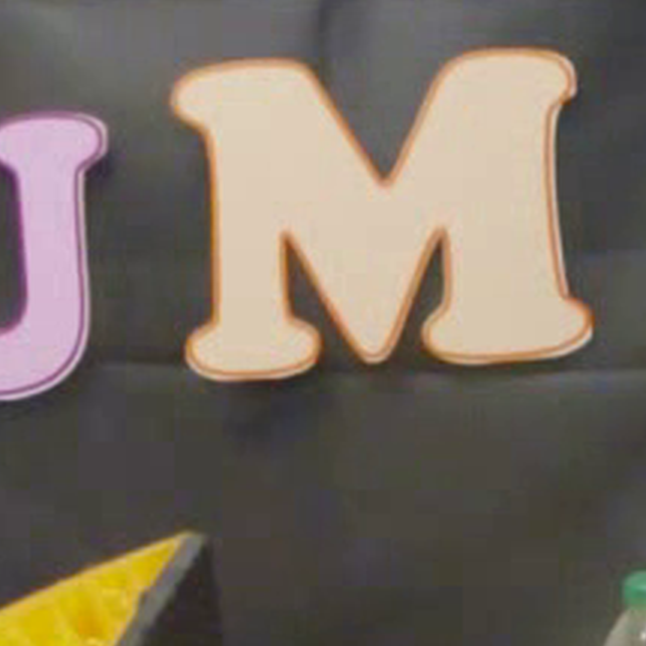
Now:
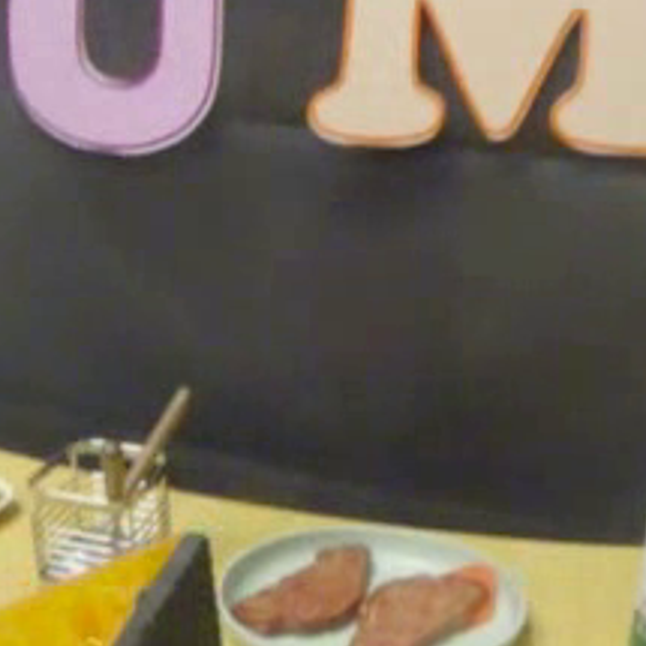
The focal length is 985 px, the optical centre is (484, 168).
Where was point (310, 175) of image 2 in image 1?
[192, 407]
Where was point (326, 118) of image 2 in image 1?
[203, 357]
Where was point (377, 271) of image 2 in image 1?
[273, 493]
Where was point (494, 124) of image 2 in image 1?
[368, 348]
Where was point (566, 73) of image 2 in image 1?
[433, 292]
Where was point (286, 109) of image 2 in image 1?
[162, 349]
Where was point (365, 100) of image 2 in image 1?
[240, 337]
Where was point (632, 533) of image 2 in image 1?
out of view
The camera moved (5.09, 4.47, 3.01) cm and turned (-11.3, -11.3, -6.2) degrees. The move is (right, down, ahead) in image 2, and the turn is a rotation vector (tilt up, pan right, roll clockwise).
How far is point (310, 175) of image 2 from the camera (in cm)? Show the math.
In image 1: (192, 407)
Lens distortion: too large to triangulate
Depth by eye ≈ 88.1 cm
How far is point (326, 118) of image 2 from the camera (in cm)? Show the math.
In image 1: (203, 357)
Lens distortion: too large to triangulate
Depth by eye ≈ 87.6 cm
